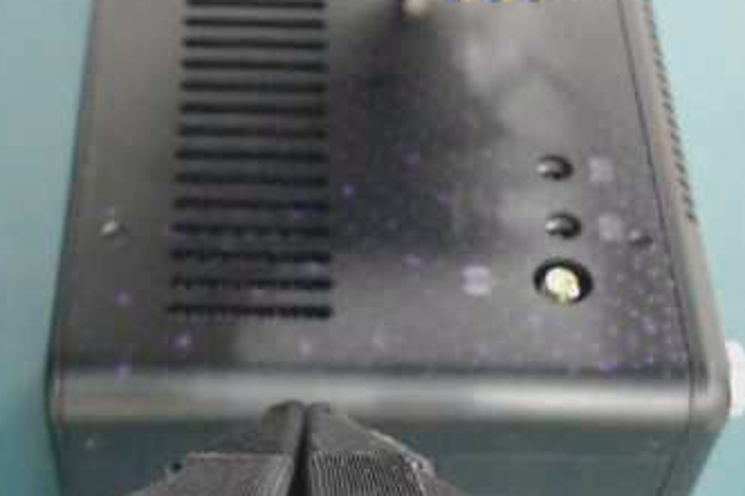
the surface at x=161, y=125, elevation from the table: 7.4 inches.
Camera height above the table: 15.1 inches.
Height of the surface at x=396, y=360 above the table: 7.4 inches.
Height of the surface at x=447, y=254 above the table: 7.4 inches.
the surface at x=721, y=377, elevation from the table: 7.3 inches.
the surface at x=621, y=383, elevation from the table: 7.3 inches.
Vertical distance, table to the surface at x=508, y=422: 7.1 inches.
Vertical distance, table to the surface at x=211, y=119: 7.4 inches.
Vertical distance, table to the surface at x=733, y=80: 0.0 inches.
